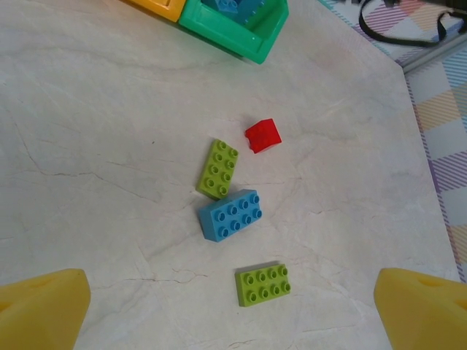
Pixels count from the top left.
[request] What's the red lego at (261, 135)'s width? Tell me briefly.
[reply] roughly 36 millimeters
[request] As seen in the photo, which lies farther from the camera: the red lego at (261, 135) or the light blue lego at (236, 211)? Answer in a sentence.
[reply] It's the red lego.
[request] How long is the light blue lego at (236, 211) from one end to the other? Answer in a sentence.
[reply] It's 64 millimeters long.
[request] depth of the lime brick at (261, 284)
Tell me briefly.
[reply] Depth: 290 millimeters.
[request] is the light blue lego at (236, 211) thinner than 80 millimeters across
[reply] Yes
